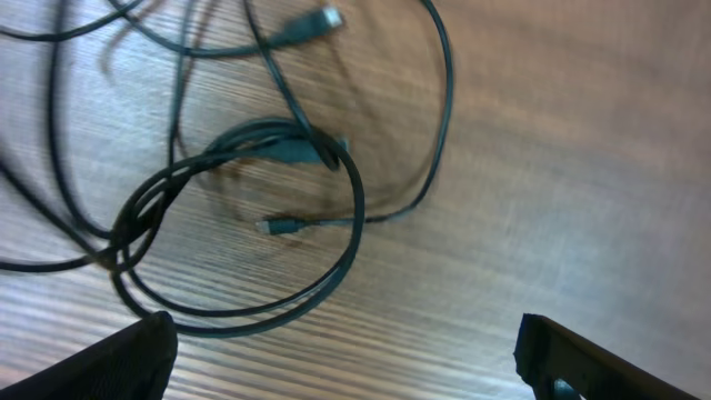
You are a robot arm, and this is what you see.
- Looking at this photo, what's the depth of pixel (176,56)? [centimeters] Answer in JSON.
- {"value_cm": 19.9}
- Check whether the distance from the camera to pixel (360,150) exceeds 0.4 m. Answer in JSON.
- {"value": false}
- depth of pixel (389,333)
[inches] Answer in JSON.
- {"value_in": 8.6}
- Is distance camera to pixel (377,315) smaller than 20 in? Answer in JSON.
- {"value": true}
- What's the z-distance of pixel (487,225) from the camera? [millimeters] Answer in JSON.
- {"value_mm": 212}
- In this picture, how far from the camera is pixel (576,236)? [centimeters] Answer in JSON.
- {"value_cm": 21.4}
